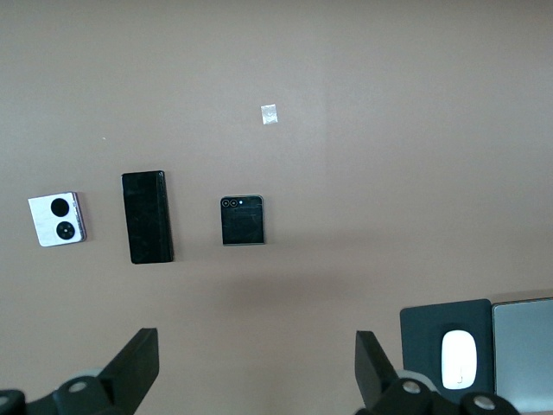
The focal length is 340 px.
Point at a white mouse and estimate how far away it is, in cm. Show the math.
Position in the image: (459, 360)
Opposite edges: (441, 359), (476, 359)
Apparent size = 476 - 441 = 35 px
Physical size ≈ 6.2 cm
Depth = focal length * physical size / apparent size = 340 * 6.2 / 35 = 60.2 cm
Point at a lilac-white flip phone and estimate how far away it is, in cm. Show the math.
Position in the image: (57, 220)
Opposite edges: (52, 195), (61, 245)
Apparent size = sqrt((61 - 52)^2 + (245 - 195)^2) = 51 px
Physical size ≈ 8.7 cm
Depth = focal length * physical size / apparent size = 340 * 8.7 / 51 = 58.0 cm
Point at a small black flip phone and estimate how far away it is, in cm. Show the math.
Position in the image: (243, 220)
Opposite edges: (241, 195), (243, 244)
Apparent size = sqrt((243 - 241)^2 + (244 - 195)^2) = 49 px
Physical size ≈ 8.3 cm
Depth = focal length * physical size / apparent size = 340 * 8.3 / 49 = 57.6 cm
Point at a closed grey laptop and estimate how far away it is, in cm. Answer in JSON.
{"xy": [522, 347], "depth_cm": 59.2}
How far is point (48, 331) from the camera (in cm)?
60.7
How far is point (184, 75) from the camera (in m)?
0.543
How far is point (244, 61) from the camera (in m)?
0.539
